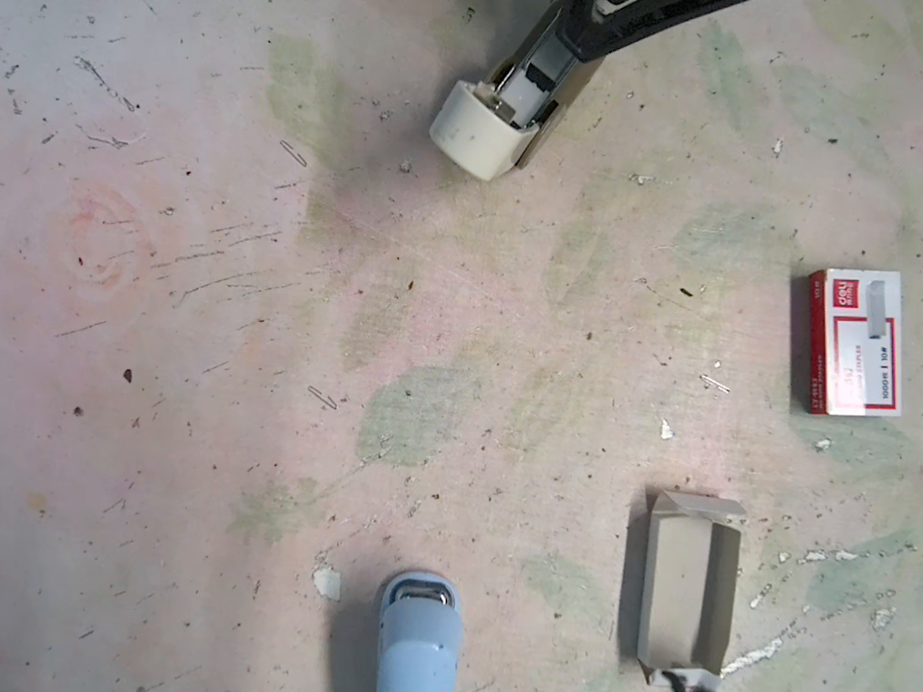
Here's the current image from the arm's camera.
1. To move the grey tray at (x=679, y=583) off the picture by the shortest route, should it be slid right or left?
right
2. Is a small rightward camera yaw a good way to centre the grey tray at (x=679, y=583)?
yes
